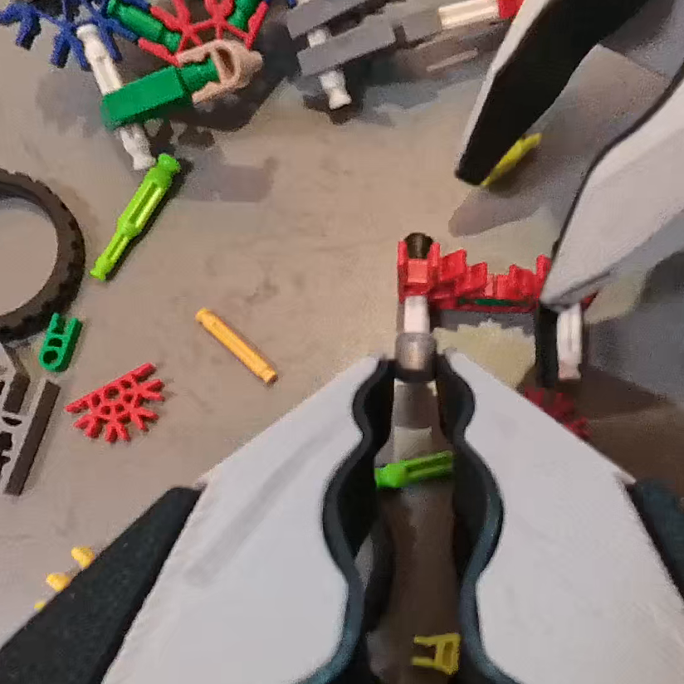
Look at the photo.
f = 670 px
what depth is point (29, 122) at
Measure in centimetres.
20

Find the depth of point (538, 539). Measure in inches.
3

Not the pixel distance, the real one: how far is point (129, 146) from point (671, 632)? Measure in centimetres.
17

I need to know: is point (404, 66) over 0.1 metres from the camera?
Yep.

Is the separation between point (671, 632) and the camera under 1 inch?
Nope.

